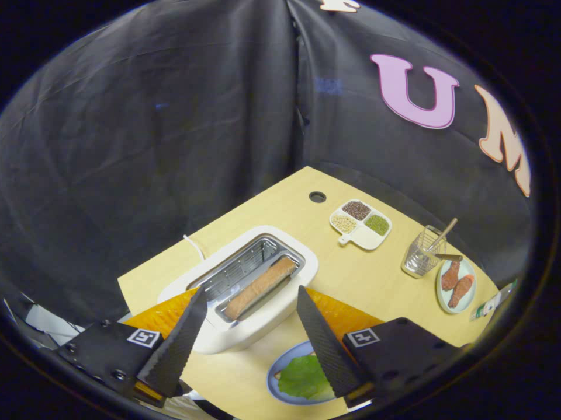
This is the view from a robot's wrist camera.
the orange mat located at (160, 315) distance from lens (cm):
7.9
closest to lens, the spot at (315, 272) or the spot at (121, 241):
spot at (315, 272)
camera depth of the spot at (158, 216) (cm):
57.5
the spot at (291, 254) range from camera (cm):
25.0
distance the spot at (315, 272) to the orange mat located at (160, 315) (cm):
18.7
distance from camera to the spot at (349, 224) (cm):
48.6
